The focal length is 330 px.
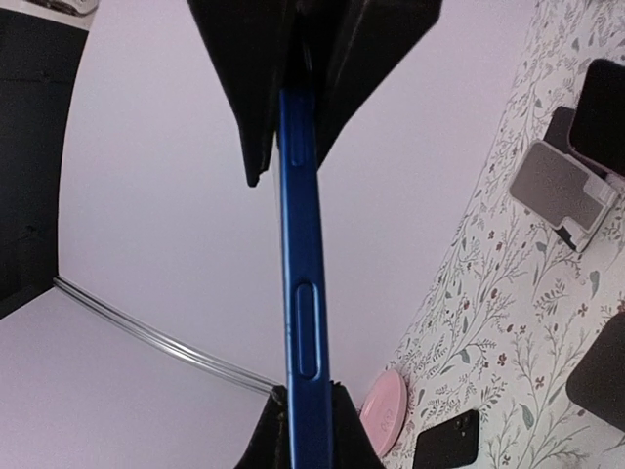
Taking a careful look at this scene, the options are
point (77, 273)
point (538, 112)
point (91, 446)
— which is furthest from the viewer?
point (77, 273)

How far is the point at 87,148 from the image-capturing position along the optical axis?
690 mm

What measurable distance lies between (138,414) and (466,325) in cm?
65.3

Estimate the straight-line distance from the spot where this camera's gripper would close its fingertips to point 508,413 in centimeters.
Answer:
31.6

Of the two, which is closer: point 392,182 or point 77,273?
point 392,182

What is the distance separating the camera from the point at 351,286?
2.258 feet

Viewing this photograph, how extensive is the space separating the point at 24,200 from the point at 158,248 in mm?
2239

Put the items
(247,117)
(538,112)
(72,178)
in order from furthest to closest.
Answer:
(72,178)
(538,112)
(247,117)

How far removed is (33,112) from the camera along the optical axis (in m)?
1.71

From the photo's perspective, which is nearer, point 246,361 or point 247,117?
point 247,117

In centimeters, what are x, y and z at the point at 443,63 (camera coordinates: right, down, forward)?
(25.5, -31.4, 54.5)

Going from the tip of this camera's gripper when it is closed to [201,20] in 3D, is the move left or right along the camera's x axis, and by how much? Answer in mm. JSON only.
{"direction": "left", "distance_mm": 21}

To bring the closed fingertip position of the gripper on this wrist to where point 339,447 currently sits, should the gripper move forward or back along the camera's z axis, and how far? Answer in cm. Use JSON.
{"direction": "back", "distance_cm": 3.3}

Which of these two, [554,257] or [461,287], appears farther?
[461,287]

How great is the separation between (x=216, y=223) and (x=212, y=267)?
104 mm

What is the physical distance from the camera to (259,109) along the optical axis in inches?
3.06

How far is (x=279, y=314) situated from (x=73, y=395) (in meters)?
0.51

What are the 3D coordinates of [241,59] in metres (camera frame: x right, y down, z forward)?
(-0.014, -0.036, 0.064)

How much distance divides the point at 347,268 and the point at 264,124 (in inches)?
24.12

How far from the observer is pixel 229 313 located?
74.8 cm

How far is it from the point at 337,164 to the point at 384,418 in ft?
1.68

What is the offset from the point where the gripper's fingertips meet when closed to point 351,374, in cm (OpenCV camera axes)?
(10.0, 29.8, 65.5)

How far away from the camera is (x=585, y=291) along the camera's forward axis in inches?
9.37

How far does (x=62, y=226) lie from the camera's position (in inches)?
30.01

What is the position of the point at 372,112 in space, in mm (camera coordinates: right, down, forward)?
(118, -219, 593)

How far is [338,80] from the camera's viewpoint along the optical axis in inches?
2.87

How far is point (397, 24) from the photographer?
0.199 feet
